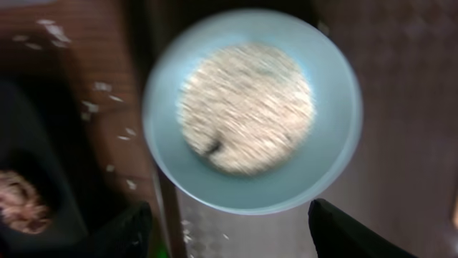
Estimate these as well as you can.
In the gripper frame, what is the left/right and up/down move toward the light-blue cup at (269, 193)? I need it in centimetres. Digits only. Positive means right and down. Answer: 2.8, 4.2
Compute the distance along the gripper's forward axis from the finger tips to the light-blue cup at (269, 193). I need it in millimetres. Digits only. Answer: 59
